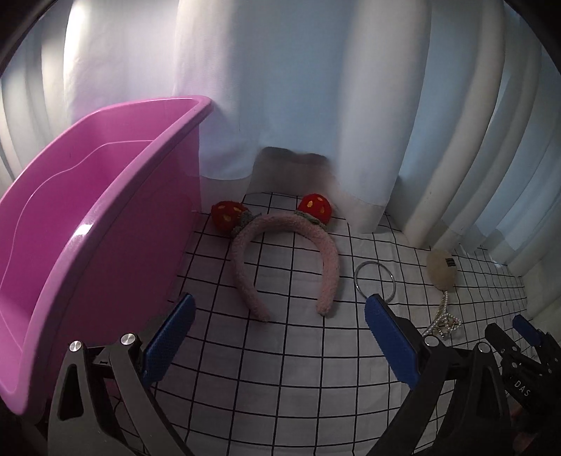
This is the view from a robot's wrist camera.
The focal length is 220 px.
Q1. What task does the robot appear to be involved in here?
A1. It seems to be picking up small accessories, perhaps to put them in the tub.

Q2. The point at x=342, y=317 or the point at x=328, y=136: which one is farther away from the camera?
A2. Given the point at x=342, y=317 and the point at x=328, y=136, the farther one from the lens is the point at x=328, y=136.

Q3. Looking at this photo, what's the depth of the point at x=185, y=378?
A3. The camera sees the point at x=185, y=378 at a depth of 191 mm.

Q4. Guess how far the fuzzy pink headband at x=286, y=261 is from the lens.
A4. The fuzzy pink headband at x=286, y=261 sits 311 mm from the camera.

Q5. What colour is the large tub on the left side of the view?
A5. The large tub is pink.

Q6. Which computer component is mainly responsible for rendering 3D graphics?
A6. The graphics processing unit (GPU)

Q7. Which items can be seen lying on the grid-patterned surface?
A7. A fuzzy headband, a thin ring, and a small roundish object with a chain or cord

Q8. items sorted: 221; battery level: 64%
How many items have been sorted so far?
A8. 221 items

